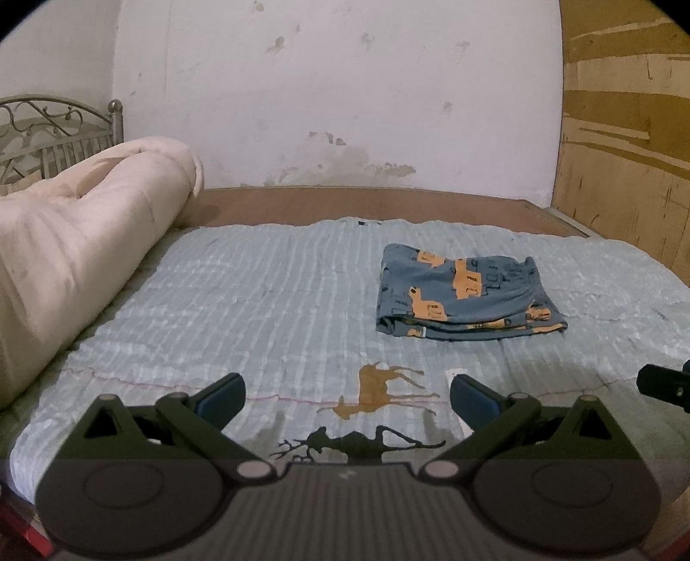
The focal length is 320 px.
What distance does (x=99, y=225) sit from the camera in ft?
1.100

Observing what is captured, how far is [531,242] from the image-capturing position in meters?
0.576

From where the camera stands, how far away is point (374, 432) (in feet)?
0.688

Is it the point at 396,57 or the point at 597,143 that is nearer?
the point at 597,143

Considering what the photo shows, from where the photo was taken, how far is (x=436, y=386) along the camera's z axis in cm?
25.6

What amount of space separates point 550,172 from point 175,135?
6.137 ft

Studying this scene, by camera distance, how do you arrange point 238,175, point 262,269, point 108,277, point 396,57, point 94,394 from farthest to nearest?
point 238,175 > point 396,57 > point 262,269 > point 108,277 > point 94,394

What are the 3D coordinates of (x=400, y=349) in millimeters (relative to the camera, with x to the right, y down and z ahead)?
(51, 50, 305)

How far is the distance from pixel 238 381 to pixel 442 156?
56.26 inches

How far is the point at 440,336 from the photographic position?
31.3 cm

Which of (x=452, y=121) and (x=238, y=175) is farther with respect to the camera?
(x=238, y=175)

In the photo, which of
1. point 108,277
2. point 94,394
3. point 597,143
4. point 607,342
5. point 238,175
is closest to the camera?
point 94,394

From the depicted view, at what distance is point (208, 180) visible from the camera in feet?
4.577

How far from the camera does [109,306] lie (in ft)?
1.221

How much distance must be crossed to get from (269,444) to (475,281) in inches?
12.61

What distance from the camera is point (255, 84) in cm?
116.0

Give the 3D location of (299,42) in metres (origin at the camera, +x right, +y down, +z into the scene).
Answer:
(-0.213, -1.116, 1.058)

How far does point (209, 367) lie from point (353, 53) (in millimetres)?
1386

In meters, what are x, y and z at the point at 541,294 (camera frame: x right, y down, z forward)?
(0.238, -0.004, 0.342)

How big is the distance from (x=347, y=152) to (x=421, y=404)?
1.306m

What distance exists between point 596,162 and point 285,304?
1.345m

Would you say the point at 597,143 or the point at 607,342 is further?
the point at 597,143

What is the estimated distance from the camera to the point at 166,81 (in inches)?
43.90
